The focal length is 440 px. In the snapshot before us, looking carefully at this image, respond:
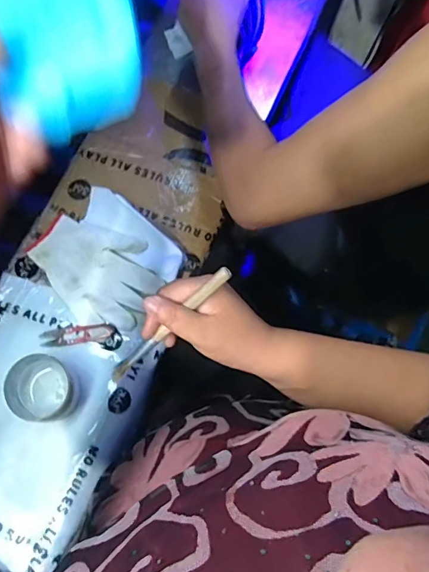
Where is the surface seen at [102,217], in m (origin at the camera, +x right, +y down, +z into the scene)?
(-0.163, -0.095, 0.631)

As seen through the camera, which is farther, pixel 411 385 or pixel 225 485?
pixel 411 385

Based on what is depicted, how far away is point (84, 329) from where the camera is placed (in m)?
0.59

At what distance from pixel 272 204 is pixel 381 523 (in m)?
0.36

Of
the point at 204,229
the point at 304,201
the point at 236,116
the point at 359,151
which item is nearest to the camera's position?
the point at 359,151

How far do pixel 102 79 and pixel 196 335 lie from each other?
21.2cm

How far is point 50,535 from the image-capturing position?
20.11 inches

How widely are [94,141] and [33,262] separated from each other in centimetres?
21.2

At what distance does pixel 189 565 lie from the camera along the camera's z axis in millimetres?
229

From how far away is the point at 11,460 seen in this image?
21.17 inches

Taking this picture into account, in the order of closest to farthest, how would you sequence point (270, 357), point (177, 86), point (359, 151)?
point (270, 357), point (359, 151), point (177, 86)

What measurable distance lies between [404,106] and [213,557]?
393mm

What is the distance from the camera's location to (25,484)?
0.53 metres

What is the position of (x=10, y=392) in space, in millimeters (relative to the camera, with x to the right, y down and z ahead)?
(-253, 132, 515)

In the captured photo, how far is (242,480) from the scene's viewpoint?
27.7cm

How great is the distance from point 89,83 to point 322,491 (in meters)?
0.26

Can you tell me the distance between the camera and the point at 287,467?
27.9 cm

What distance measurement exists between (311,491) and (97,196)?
1.687 feet

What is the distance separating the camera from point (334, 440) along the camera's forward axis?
0.979 ft

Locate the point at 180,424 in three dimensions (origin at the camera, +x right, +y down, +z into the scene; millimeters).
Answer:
(-37, 145, 446)

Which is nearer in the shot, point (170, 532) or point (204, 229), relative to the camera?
point (170, 532)

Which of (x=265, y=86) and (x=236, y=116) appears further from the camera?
(x=265, y=86)

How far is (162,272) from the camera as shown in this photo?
2.020ft
